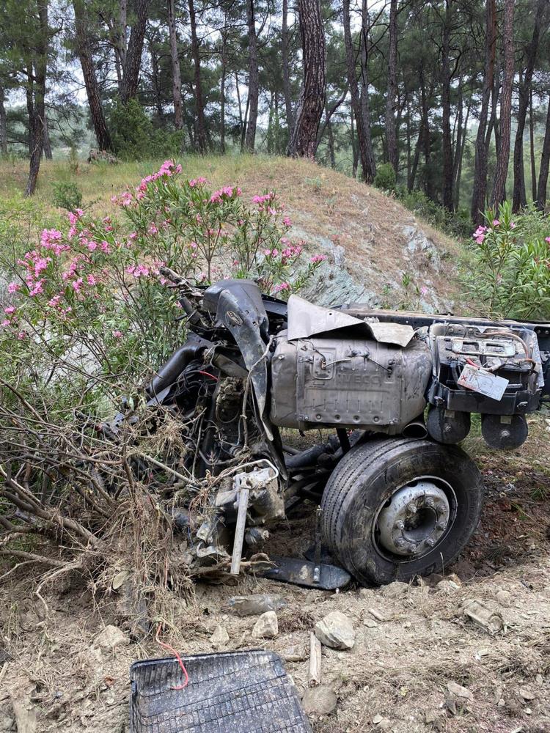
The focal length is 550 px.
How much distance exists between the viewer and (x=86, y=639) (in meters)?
2.68

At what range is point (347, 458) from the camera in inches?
129

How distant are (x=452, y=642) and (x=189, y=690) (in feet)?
4.03

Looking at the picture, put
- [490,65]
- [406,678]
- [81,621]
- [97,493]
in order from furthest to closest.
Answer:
1. [490,65]
2. [97,493]
3. [81,621]
4. [406,678]

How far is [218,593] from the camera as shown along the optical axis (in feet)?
10.4

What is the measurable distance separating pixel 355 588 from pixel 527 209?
10604 mm

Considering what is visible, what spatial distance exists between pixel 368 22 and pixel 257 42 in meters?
6.92

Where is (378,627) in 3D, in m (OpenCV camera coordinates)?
(0.52, 1.31, 2.78)

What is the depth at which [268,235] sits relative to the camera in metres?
5.84

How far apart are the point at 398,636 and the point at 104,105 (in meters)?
24.2

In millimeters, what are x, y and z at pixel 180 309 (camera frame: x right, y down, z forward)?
(-850, -513, 4980)

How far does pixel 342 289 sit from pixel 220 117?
2431 cm

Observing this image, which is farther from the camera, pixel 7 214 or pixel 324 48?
pixel 324 48

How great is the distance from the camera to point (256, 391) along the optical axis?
3221 mm

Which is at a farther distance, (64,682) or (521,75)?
(521,75)

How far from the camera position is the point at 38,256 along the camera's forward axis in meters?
5.03

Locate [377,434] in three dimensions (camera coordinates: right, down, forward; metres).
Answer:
(0.62, 0.41, 3.34)

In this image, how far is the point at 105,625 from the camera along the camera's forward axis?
9.04 feet

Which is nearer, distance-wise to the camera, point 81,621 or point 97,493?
point 81,621

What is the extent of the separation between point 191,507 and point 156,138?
14.4 meters

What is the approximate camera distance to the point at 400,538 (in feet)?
10.5

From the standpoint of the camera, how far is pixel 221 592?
3168mm

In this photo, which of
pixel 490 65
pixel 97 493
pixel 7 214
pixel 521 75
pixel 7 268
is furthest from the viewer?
pixel 521 75
